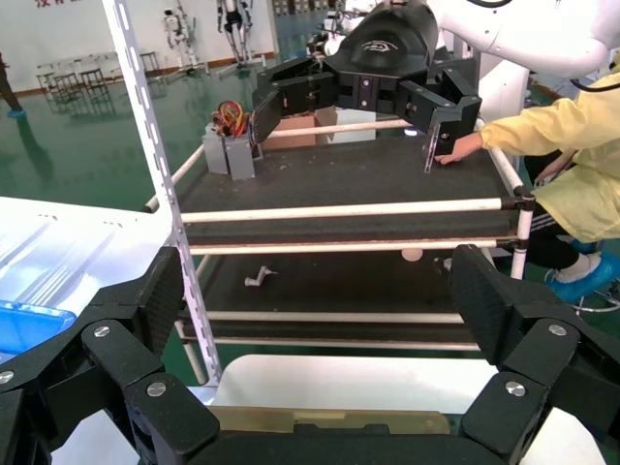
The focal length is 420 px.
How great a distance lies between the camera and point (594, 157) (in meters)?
1.383

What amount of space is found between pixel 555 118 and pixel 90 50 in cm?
604.9

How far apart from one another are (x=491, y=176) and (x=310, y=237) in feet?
1.908

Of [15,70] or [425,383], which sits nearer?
[425,383]

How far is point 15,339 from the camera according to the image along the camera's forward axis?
0.417m

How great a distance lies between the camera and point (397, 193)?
128.3cm

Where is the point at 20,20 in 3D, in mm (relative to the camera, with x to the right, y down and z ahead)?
(-3783, -2773, 5324)

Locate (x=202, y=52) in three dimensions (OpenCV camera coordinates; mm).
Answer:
(-1507, -2525, 5863)

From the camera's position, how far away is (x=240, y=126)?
1.554m

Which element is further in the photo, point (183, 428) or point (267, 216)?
point (267, 216)

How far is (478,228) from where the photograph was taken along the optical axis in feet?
3.772

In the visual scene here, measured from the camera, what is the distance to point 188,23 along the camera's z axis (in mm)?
5689

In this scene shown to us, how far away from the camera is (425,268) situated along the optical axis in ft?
5.448

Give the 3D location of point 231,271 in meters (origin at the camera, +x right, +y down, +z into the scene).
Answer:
(-0.315, 0.156, 1.665)

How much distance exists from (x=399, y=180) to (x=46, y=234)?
3.353ft

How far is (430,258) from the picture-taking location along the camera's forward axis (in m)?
1.735

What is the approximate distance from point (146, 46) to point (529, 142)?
5.851m

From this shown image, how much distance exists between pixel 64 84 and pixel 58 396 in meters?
6.903

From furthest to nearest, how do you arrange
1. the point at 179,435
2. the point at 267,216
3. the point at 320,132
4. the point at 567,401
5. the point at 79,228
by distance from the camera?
the point at 320,132 > the point at 267,216 > the point at 79,228 > the point at 567,401 > the point at 179,435

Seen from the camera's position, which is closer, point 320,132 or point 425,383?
point 425,383

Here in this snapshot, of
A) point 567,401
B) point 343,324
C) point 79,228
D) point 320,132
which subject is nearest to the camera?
point 567,401

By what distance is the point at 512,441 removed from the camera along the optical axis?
73 millimetres

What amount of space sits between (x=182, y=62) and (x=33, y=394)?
652.1 centimetres
